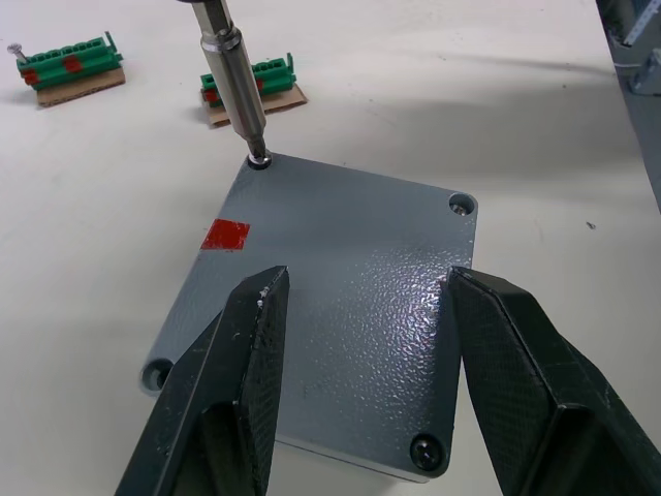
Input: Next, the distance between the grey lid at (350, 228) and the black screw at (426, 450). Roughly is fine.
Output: 6 centimeters.
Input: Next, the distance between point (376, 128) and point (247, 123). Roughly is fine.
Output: 11 centimeters.
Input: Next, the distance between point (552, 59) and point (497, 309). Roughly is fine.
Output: 24 centimeters.
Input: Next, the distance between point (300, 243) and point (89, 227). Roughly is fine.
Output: 12 centimeters.
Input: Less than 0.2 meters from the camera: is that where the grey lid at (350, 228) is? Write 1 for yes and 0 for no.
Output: 1
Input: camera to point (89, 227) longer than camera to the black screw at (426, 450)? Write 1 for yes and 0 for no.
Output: 1
